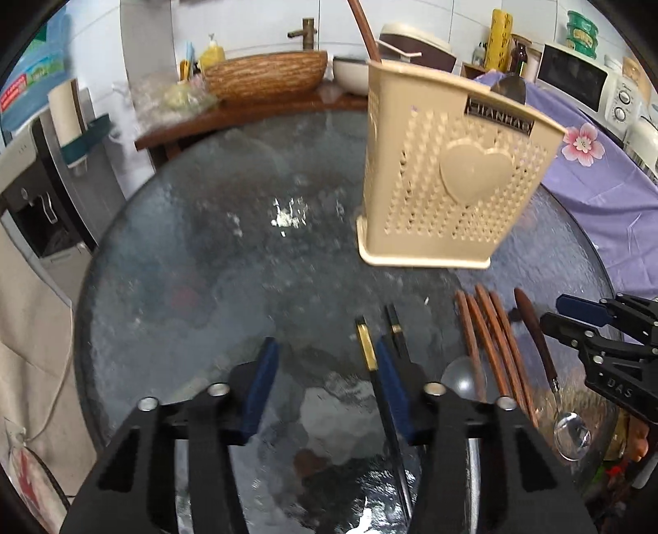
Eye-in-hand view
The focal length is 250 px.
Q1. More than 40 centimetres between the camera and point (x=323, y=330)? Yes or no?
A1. no

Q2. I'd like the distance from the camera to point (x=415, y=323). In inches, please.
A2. Seen from the camera, point (x=415, y=323) lies at a depth of 7.2 inches.

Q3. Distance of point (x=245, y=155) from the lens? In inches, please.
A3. In camera coordinates, point (x=245, y=155) has a depth of 13.8 inches.

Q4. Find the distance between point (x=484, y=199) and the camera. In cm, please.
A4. From where the picture was taken, point (x=484, y=199) is about 15.2 centimetres away.

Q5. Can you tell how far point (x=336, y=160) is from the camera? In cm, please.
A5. Point (x=336, y=160) sits 33.4 centimetres from the camera.

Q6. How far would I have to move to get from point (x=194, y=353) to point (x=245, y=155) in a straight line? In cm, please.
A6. distance from point (x=194, y=353) to point (x=245, y=155) is roughly 31.1 centimetres

